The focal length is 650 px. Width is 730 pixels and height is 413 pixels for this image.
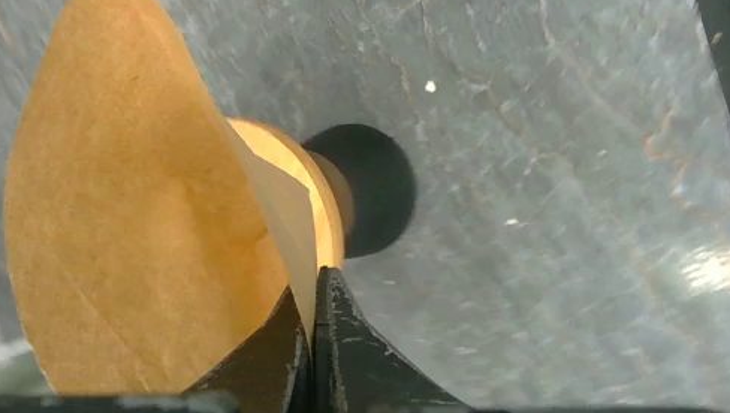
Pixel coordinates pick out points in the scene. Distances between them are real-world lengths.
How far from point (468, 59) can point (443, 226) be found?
0.354ft

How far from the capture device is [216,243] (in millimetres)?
133

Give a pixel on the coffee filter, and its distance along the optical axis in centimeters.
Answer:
(129,231), 12.9 centimeters

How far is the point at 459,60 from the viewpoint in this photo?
401mm

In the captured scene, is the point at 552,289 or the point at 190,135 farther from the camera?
the point at 552,289

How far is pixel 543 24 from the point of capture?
0.38 meters

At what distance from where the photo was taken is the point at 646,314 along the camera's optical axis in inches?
15.00

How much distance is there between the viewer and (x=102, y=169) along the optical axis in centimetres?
12.6

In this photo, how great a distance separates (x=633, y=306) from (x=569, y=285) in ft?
0.12

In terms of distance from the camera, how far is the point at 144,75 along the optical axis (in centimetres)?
12.4

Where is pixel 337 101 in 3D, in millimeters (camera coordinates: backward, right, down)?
(-444, -20, -73)

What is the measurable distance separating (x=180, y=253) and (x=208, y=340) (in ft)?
0.06

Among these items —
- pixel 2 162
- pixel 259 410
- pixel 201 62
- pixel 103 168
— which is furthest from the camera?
pixel 2 162

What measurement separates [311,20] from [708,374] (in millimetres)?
326

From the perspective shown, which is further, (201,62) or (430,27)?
(201,62)

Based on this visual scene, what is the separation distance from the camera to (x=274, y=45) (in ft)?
1.50

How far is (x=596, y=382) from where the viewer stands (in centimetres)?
40.2

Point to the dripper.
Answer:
[326, 192]

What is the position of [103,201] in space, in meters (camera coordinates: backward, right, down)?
(-0.127, -0.053, -0.001)
